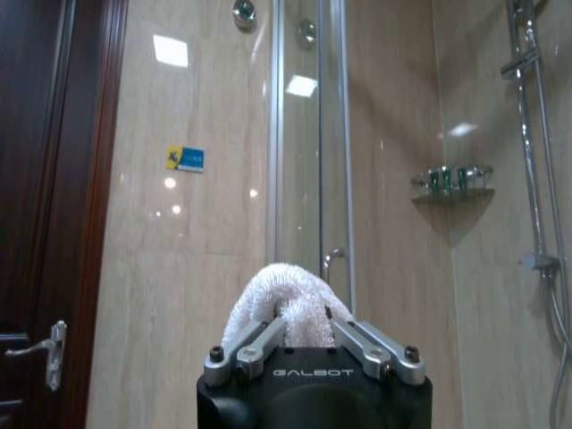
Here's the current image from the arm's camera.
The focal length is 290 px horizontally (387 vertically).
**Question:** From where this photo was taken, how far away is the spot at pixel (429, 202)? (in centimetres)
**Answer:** ~135.4 centimetres

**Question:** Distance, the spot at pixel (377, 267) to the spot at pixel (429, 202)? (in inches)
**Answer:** ~15.1 inches

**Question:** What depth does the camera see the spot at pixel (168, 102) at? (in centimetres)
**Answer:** ~100.8 centimetres

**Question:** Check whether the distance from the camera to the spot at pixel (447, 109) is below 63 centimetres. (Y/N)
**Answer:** N

